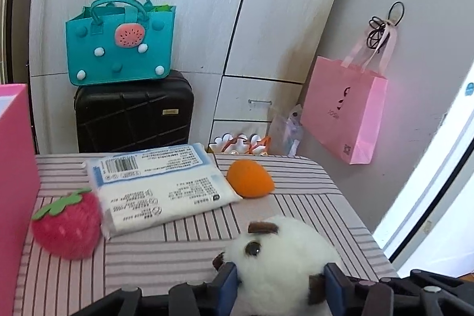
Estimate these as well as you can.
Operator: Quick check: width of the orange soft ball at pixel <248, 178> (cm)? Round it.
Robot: Around 4 cm across.
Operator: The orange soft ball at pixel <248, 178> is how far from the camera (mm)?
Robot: Estimated at 298 mm.
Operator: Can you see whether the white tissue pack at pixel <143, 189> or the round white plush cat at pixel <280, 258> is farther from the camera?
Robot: The white tissue pack is the farther one.
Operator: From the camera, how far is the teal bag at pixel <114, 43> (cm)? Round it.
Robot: Estimated at 59 cm.
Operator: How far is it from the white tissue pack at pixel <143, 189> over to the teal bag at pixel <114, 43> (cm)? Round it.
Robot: It's about 59 cm.
